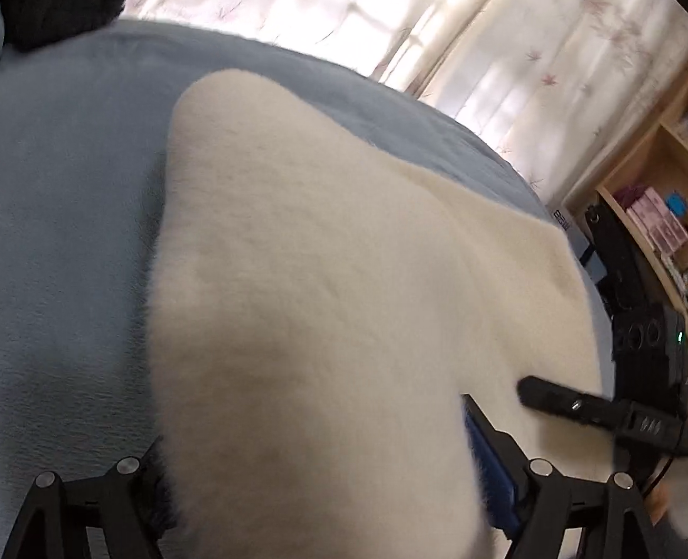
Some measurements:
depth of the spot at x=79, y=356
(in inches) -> 4.8
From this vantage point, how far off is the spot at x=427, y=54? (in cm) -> 77.1
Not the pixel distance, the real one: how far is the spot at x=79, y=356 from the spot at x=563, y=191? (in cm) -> 148.7
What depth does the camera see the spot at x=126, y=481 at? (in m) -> 0.055
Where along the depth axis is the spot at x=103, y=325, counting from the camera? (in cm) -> 13.7
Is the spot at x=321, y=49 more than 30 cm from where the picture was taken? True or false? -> True.
